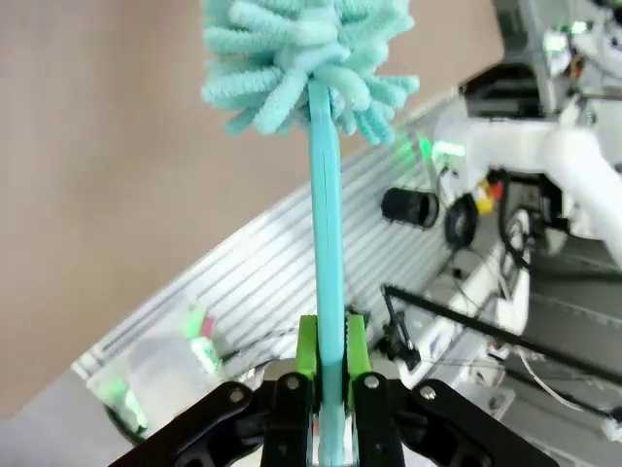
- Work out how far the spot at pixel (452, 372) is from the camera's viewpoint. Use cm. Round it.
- about 98 centimeters
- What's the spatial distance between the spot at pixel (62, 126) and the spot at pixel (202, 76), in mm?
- about 161 millimeters
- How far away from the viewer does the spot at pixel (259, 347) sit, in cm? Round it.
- about 65 centimeters
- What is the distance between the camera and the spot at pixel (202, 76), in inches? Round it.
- about 13 inches
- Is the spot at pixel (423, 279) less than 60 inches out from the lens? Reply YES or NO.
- YES
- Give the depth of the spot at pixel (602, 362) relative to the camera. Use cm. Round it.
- about 207 centimeters
